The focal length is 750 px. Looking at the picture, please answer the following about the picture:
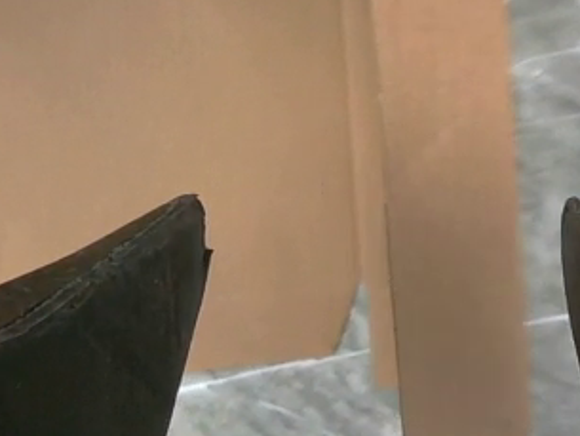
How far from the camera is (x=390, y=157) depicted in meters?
0.153

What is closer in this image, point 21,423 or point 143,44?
point 21,423

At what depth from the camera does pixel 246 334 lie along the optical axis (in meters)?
0.306

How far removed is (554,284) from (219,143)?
143 mm

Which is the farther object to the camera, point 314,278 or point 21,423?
point 314,278

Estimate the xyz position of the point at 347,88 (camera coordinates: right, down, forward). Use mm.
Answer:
(22, -49, 283)

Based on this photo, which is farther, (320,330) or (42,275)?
(320,330)

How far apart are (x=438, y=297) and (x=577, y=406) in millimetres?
176

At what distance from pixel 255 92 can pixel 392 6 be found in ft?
0.467

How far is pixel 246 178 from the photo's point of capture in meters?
0.293

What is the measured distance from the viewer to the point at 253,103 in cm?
28.7

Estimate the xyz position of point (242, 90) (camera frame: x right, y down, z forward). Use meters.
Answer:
(-0.018, -0.048, 0.286)

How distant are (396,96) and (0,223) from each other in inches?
7.91

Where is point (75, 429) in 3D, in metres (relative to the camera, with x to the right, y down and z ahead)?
(-0.026, 0.026, 0.101)

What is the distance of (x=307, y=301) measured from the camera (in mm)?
301

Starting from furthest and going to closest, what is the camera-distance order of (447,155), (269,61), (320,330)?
(320,330) → (269,61) → (447,155)

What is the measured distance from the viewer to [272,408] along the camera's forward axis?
1.022ft

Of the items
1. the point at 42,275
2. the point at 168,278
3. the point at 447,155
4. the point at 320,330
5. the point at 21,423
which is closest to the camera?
the point at 21,423

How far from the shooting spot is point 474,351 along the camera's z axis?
6.45 inches

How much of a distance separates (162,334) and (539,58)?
20.1 centimetres

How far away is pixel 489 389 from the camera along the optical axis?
0.166 m

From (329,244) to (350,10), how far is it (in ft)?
0.296

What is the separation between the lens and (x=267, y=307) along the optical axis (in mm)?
303
